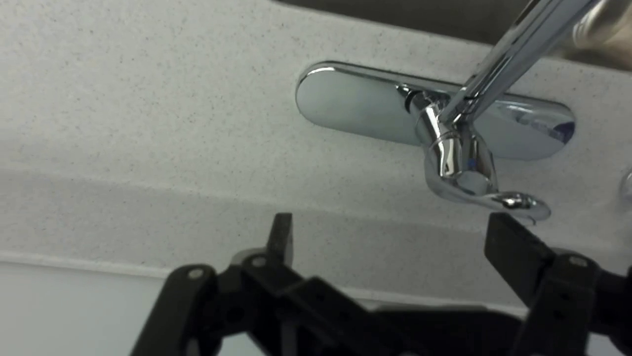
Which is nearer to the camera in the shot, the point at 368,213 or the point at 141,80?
the point at 141,80

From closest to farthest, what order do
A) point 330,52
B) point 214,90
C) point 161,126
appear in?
point 330,52, point 214,90, point 161,126

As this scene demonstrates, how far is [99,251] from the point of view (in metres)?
0.316

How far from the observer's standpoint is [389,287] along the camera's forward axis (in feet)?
1.131

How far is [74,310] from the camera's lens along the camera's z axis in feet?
0.926

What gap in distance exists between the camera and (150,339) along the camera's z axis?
8.4cm

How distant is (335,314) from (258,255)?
0.132ft

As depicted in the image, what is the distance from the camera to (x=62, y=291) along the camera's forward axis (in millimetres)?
293

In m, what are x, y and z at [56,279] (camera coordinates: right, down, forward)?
(-0.217, 0.083, 0.300)

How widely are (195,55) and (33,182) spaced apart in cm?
22.2

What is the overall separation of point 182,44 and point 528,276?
283 mm

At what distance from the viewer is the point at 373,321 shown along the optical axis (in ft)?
0.268

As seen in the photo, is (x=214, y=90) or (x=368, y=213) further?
(x=368, y=213)

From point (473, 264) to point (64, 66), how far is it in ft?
1.408

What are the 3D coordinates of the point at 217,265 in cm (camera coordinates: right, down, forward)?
(-9.1, 7.8, 32.7)

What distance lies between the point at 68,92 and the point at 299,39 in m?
0.208

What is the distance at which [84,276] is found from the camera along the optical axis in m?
0.307

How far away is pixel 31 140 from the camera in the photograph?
1.144 ft

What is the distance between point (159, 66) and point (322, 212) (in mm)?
216

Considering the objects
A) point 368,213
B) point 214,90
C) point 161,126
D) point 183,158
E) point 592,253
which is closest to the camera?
point 214,90

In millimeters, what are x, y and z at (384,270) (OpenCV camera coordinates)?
(66, 91, 359)

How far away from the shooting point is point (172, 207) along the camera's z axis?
37.0 centimetres
